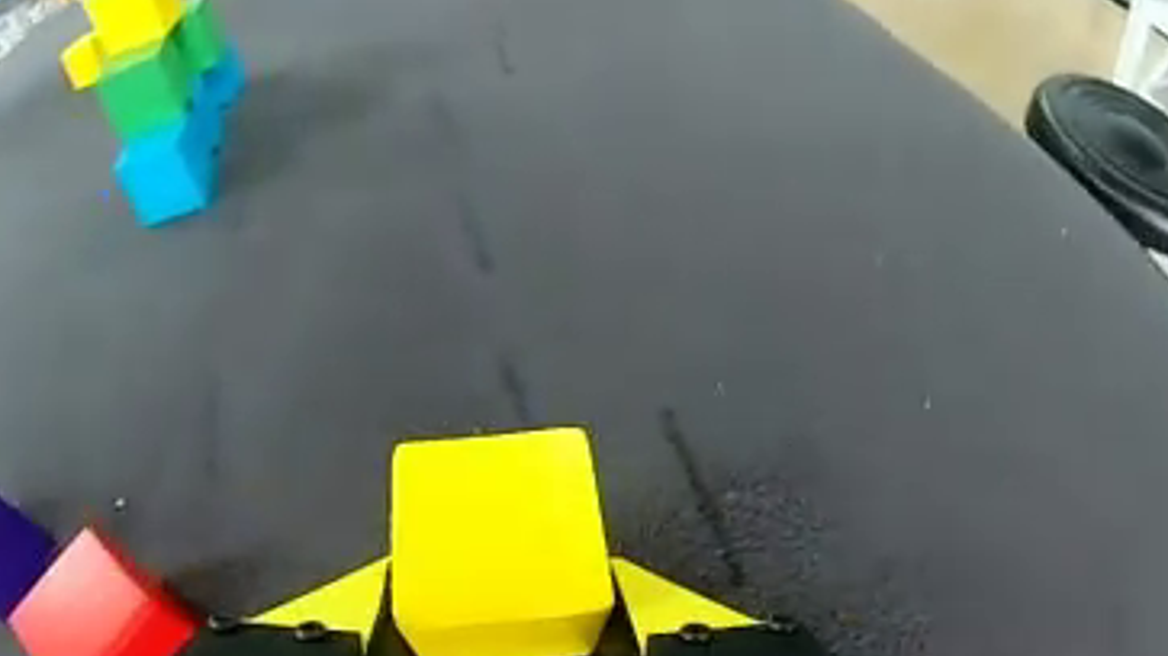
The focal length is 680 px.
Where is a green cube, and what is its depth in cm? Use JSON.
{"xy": [146, 88], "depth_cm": 22.0}
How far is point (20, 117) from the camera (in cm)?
38.0
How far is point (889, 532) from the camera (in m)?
0.123
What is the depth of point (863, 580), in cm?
11.7
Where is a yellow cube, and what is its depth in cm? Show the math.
Position in the image: (497, 583)
Endpoints: (390, 561), (602, 541)
Size in the image = √((602 - 390)² + (561 - 541)²) = 213 px
Physical size ≈ 3.2 cm
Depth = focal length × physical size / size in the image = 680 × 3.2 / 213 = 10.2 cm
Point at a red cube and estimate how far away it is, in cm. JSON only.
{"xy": [98, 625], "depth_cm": 9.9}
